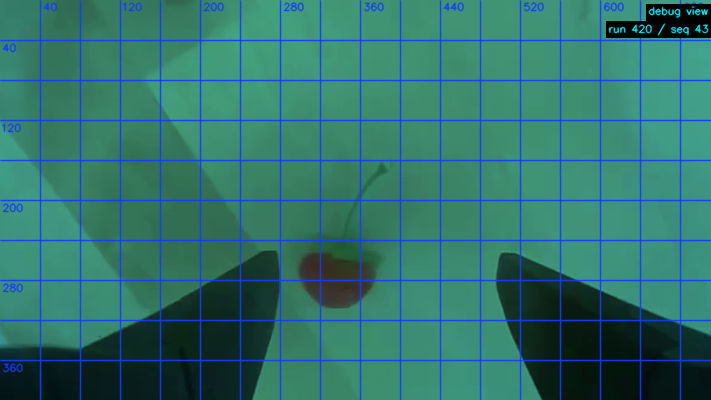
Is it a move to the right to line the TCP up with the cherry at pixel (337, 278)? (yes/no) no
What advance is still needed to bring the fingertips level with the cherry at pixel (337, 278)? 2.8cm
